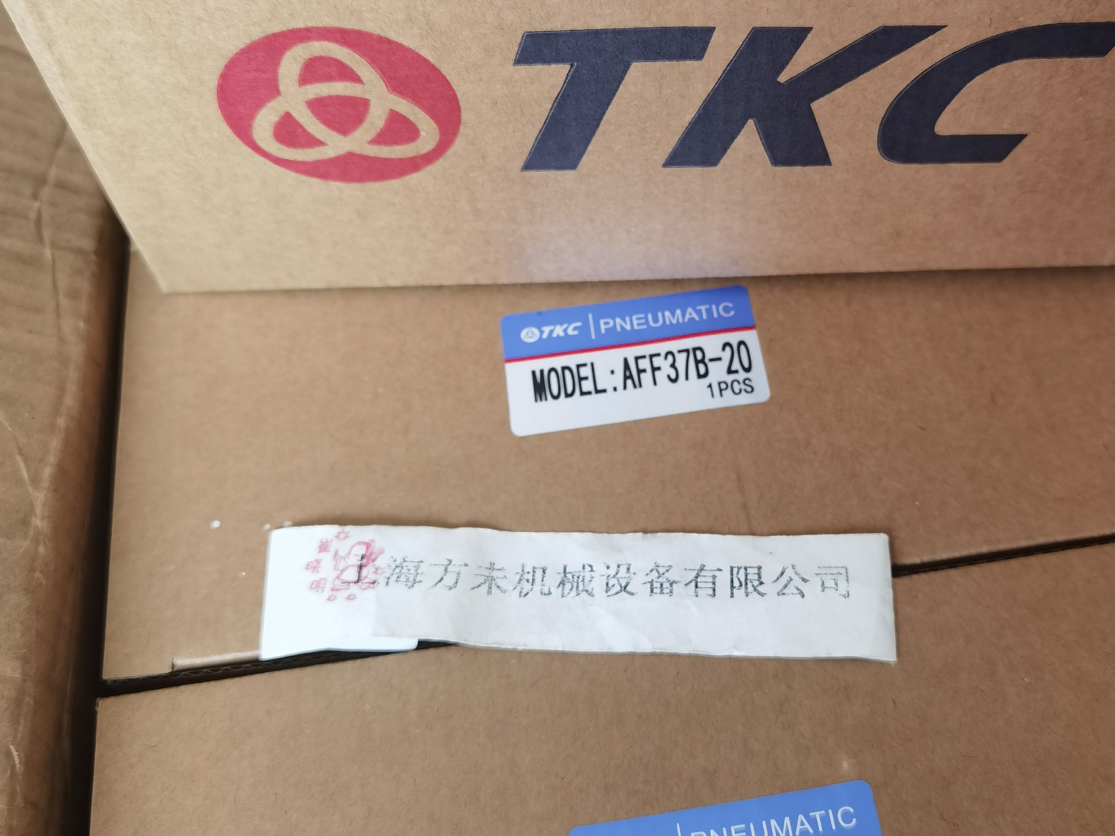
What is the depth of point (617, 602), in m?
0.41
